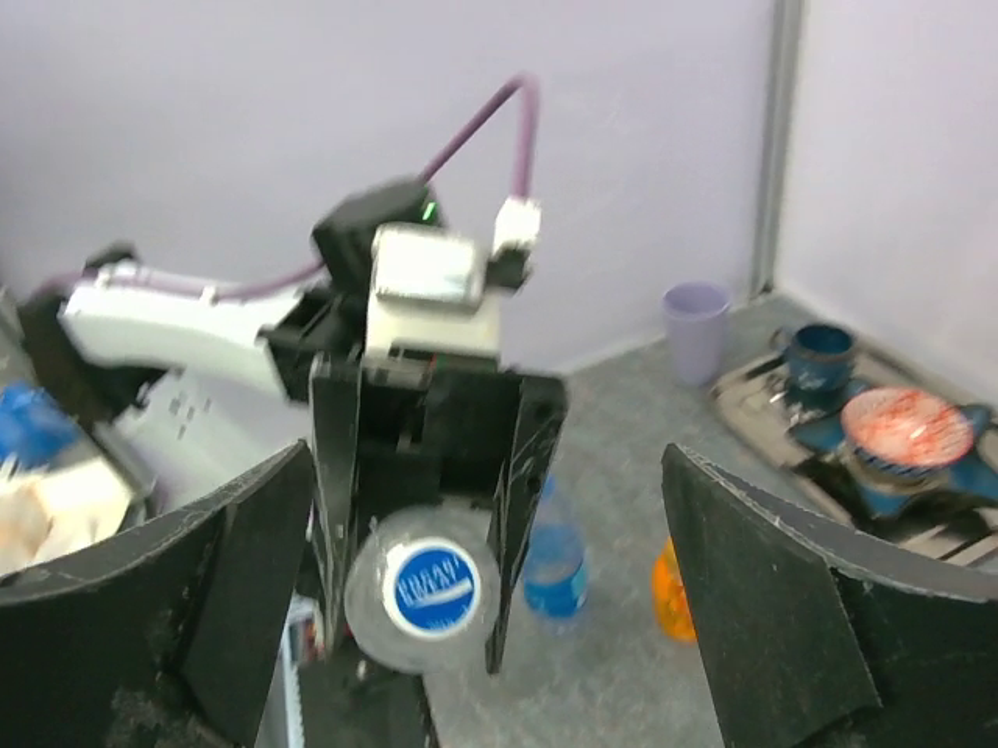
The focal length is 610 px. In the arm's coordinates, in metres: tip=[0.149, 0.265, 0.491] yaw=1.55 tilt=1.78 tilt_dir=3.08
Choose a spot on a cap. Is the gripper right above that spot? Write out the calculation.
Cap: pixel (429, 588)
Spot straight below the gripper: below the image
Gap right in the image: about -0.029 m
Gap up in the image: about 0.003 m
Image right, in the arm's axes = (cos(yaw), sin(yaw)) = (cos(1.55), sin(1.55)) = (0.021, 1.000)
Image up, in the arm's axes = (-sin(yaw), cos(yaw)) = (-1.000, 0.021)
Move = gap right * image right + gap up * image up = -0.029 * (0.021, 1.000) + 0.003 * (-1.000, 0.021) = (-0.004, -0.029) m
New position = tip + move = (0.149, 0.265) + (-0.004, -0.029) = (0.145, 0.236) m
Distance to move = sqrt((-0.004)^2 + (-0.029)^2) = 0.029 m
Lined up (within 0.02 m)? 0.029 >= 0.02, so no
